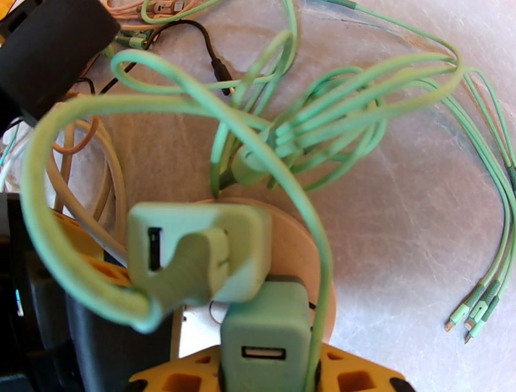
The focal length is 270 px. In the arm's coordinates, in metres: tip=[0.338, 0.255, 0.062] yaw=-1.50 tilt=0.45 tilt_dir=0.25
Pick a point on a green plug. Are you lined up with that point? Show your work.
Green plug: pixel (265, 323)
Going straight down, the gripper lands at: (272, 344)
Error right in the image ≈ -0.001 m
Error up in the image ≈ 0.020 m
Image right, in the arm's axes = (cos(yaw), sin(yaw)) = (cos(-1.50), sin(-1.50)) = (0.071, -0.997)
Image up, in the arm's axes = (-sin(yaw), cos(yaw)) = (0.997, 0.071)
Move = error right * image right + error up * image up = -0.001 * (0.071, -0.997) + 0.020 * (0.997, 0.071) = (0.020, 0.002) m
New position = tip + move = (0.338, 0.255) + (0.020, 0.002) = (0.358, 0.257) m
Distance to move = sqrt(0.020^2 + 0.002^2) = 0.02010 m
Lined up (within 0.02 m)? 0.02010 >= 0.02, so no
